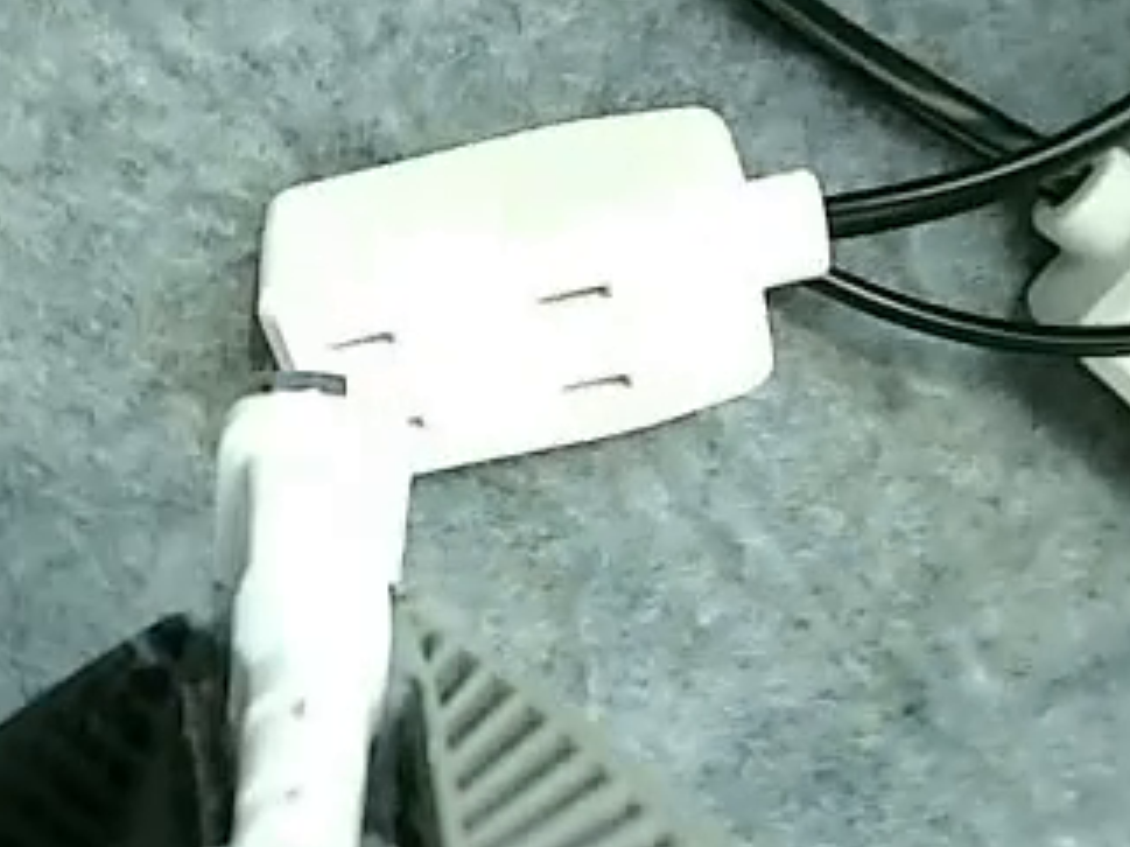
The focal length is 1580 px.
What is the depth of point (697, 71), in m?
0.175
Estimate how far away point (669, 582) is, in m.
0.202
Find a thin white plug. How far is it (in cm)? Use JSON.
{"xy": [306, 810], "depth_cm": 11.3}
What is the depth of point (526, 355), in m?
0.178
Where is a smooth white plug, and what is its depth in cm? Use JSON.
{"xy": [530, 288], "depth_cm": 17.5}
